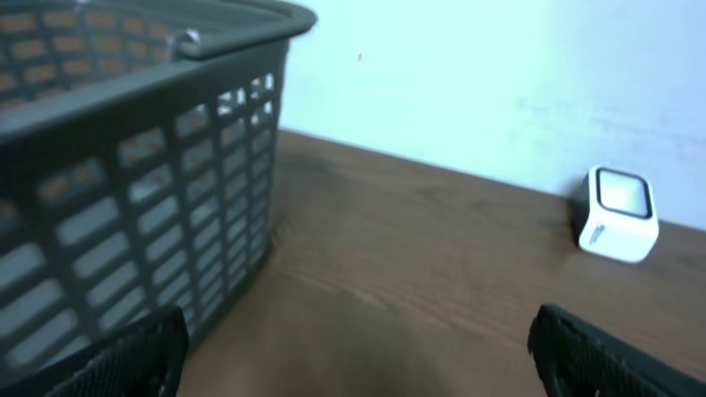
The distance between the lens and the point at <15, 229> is 5 inches.
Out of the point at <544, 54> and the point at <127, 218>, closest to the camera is the point at <127, 218>.
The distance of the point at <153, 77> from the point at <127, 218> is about 3 inches.
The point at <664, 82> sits 19 inches from the camera.
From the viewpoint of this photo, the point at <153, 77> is 6 inches away.
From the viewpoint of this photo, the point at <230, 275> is 13 inches away.
